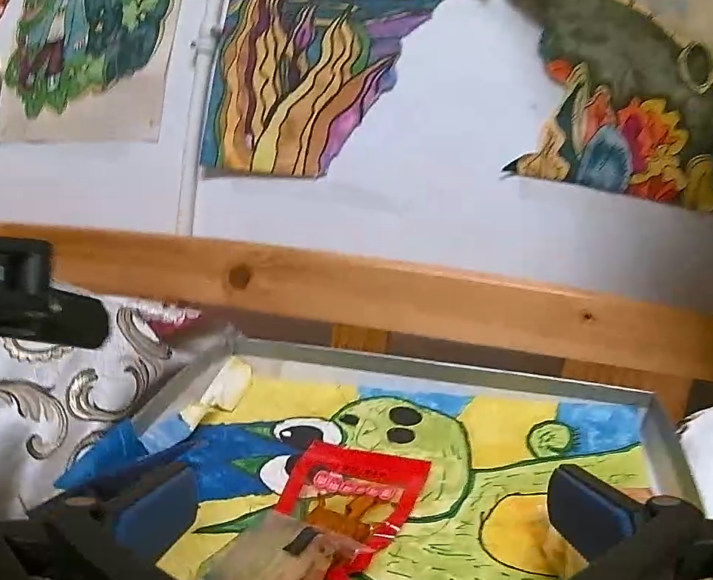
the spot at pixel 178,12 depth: 501 mm
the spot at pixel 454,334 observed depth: 423 mm
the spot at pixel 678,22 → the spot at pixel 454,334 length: 366 mm
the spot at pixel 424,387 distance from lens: 415 mm
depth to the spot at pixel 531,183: 462 mm
